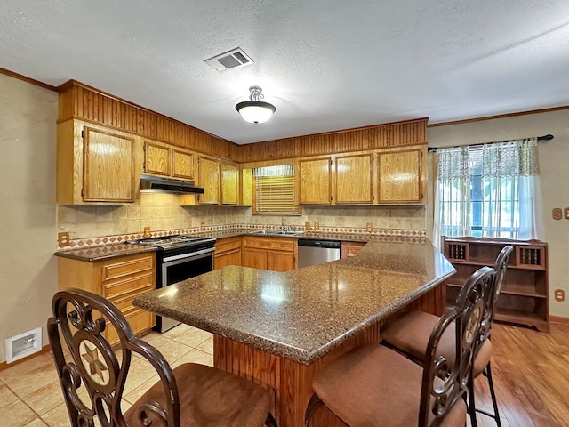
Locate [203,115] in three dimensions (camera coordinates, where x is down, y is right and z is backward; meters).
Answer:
(-1.17, -0.97, -3.15)

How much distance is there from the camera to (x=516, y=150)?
313cm

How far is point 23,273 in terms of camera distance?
7.55 ft

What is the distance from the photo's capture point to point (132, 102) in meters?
2.79

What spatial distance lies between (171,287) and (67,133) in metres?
2.21

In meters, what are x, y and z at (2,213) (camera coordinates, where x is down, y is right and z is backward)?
(0.00, -2.33, -2.18)

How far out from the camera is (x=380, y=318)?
0.92 m

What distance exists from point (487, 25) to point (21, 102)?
3.59 m

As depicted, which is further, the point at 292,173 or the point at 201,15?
the point at 292,173

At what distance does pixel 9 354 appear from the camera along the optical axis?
2191 mm

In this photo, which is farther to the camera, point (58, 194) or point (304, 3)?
point (58, 194)

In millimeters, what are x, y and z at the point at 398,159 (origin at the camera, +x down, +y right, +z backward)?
(-699, 1484, -3426)

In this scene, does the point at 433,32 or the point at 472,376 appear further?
the point at 433,32

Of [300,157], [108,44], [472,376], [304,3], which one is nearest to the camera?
[472,376]

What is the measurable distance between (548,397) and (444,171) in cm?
245

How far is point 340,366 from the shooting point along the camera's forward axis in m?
1.02

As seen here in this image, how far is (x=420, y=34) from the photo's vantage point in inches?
66.9

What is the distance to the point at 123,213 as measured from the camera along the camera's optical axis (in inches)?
121

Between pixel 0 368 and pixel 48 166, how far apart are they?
1.72m

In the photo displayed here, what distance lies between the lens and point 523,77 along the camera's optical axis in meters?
2.27

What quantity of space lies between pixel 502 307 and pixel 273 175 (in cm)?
362

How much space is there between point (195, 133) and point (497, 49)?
3308 millimetres

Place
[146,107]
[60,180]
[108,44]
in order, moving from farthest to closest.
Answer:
[146,107] > [60,180] > [108,44]
